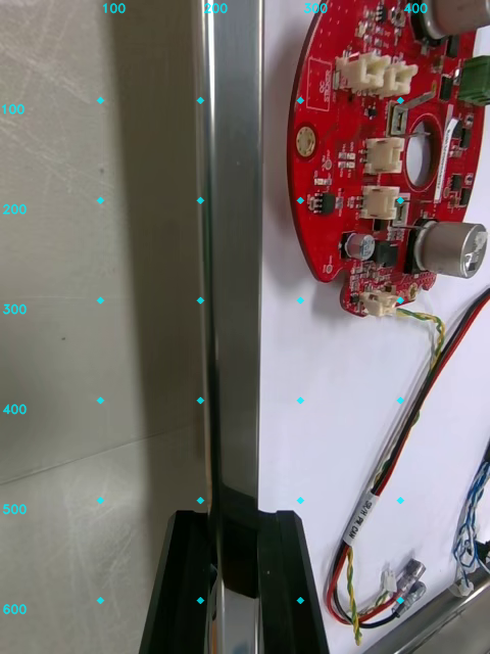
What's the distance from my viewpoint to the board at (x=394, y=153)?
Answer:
About 9.6 centimetres.
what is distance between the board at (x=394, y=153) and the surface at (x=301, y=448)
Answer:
About 9.4 centimetres.
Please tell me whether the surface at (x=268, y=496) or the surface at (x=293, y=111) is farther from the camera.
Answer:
The surface at (x=268, y=496).
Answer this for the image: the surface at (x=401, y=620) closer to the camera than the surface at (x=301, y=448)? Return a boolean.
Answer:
False
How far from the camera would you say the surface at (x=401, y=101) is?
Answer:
About 10.2 centimetres.
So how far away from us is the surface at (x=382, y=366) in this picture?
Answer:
About 14.8 centimetres.
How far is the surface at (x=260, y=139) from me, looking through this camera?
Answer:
About 6.9 centimetres.
